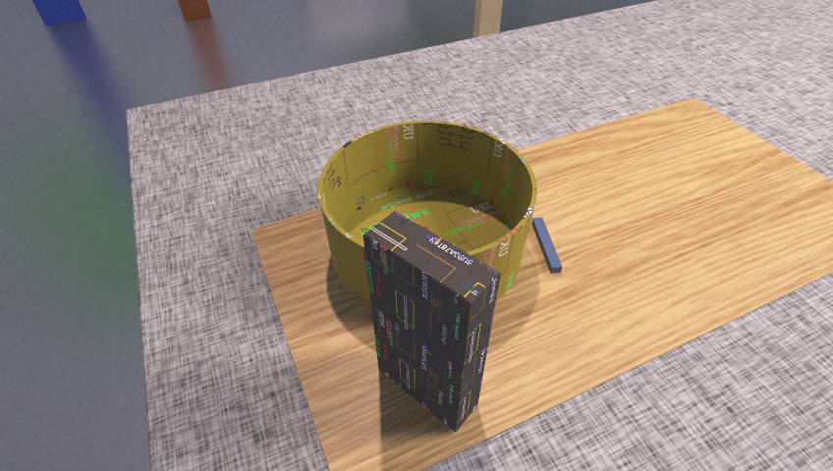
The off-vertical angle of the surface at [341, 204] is 1 deg.
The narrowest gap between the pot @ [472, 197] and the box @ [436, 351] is 2.3cm.
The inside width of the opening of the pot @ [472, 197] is 16.6cm.
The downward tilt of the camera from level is 45 deg.
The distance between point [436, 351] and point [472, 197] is 24.0cm.
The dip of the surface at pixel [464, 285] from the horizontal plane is 0 deg.
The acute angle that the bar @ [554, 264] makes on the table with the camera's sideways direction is 84 deg.
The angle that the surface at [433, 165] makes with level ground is 89 deg.
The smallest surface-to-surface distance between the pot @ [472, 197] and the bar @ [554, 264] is 1.6cm.
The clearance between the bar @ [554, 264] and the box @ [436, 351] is 13.7cm.
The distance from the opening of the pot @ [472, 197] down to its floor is 7.3cm.
